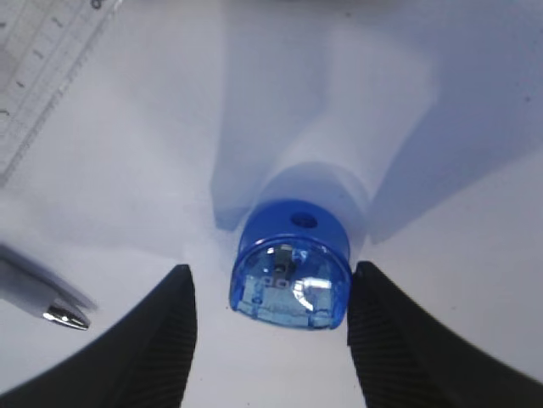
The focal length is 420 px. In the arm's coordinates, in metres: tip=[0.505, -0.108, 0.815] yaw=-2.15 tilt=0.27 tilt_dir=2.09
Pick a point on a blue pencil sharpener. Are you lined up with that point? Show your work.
Blue pencil sharpener: pixel (291, 274)
Where the gripper would land: (269, 275)
Error right in the picture ≈ 0.007 m
Error up in the picture ≈ 0.001 m
Picture right, in the arm's axes = (cos(yaw), sin(yaw)) = (cos(-2.15), sin(-2.15)) = (-0.547, -0.837)
Picture up, in the arm's axes = (-sin(yaw), cos(yaw)) = (0.837, -0.547)
Move = error right × picture right + error up × picture up = 0.007 × (-0.547, -0.837) + 0.001 × (0.837, -0.547) = (-0.003, -0.006) m
Target = tip + move = (0.505, -0.108) + (-0.003, -0.006) = (0.502, -0.114) m
Distance to move = √((-0.003)² + (-0.006)²) = 0.007 m
Lined up (within 0.02 m)? 0.007 < 0.02, so yes
